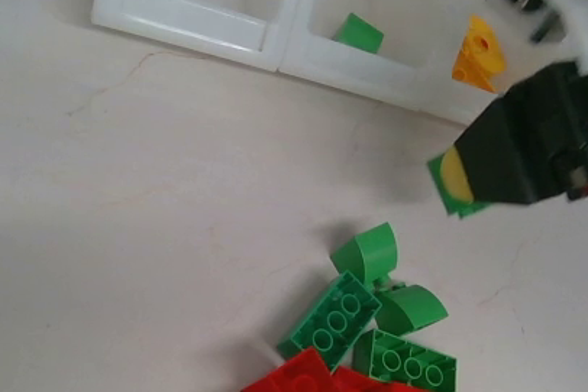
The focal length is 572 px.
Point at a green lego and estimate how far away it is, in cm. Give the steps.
Pixel: (358, 34)
Opposite edges: (342, 25), (379, 49)
Span in pixels = √((379 - 342)² + (49 - 25)²) = 44 px
Actual span ≈ 3.4 cm
Distance from the camera = focal length × actual span / span in pixels = 572 × 3.4 / 44 = 44.2 cm
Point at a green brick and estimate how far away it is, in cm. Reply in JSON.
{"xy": [449, 201], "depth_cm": 33.9}
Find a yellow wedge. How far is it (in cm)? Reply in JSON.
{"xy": [478, 56], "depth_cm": 48.3}
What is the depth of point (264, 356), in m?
0.325
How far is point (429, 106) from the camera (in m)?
0.435
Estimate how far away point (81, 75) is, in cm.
33.8
